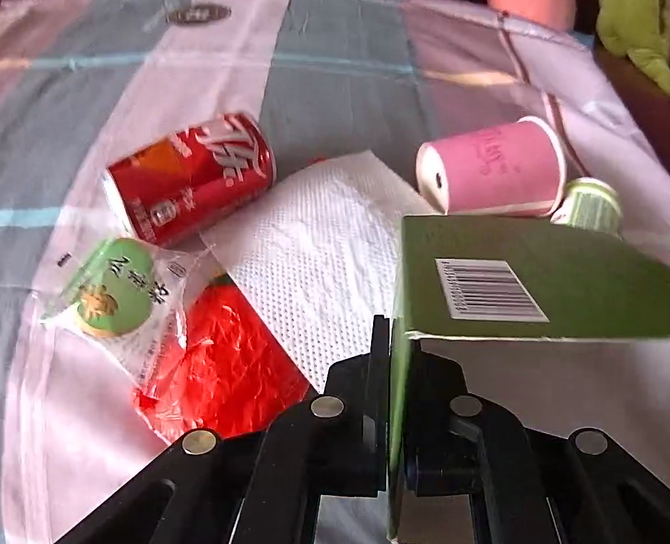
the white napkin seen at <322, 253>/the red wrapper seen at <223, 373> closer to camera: the red wrapper
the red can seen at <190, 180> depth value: 20.5 centimeters
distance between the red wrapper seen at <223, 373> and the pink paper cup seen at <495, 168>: 19.3 centimeters
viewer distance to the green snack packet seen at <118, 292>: 17.4 centimeters
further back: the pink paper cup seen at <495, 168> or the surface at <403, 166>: the surface at <403, 166>
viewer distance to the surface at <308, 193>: 23.7 centimeters
